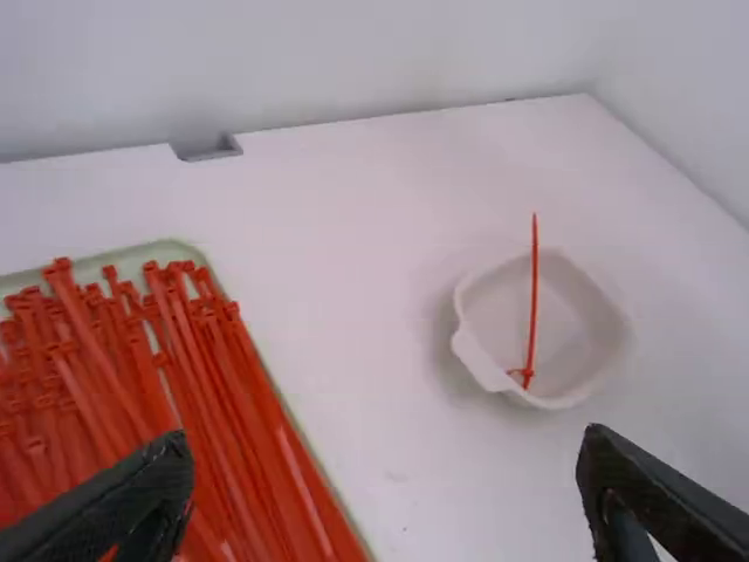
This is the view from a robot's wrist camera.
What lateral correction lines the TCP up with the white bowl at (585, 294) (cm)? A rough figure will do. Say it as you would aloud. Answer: Twenty-two centimetres to the right.
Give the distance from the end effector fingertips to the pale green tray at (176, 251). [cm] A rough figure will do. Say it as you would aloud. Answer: Thirty-three centimetres.
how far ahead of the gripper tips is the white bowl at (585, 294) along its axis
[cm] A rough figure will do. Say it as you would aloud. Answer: Thirty-six centimetres.
